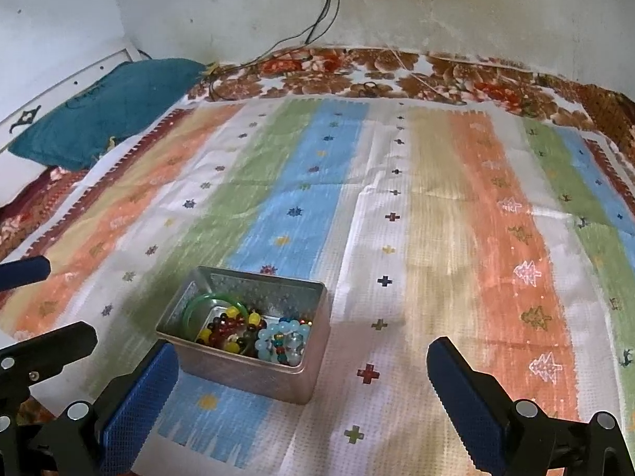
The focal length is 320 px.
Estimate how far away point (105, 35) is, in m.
0.884
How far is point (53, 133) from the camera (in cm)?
69.3
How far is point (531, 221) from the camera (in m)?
0.394
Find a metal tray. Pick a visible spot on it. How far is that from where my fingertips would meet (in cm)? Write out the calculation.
Where the fingertips would meet: pixel (310, 346), depth ≈ 12.9 cm
Metal tray: pixel (281, 296), depth ≈ 31.3 cm
Ahead = object depth - fingertip depth = 31.3 - 12.9 = 18.4 cm
Right of the fingertips ≈ -2.7 cm
Down from the fingertips ≈ 0.2 cm
Distance = sqrt(ahead^2 + right^2 + down^2) = sqrt(18.4^2 + (-2.7)^2 + 0.2^2) = 18.6 cm
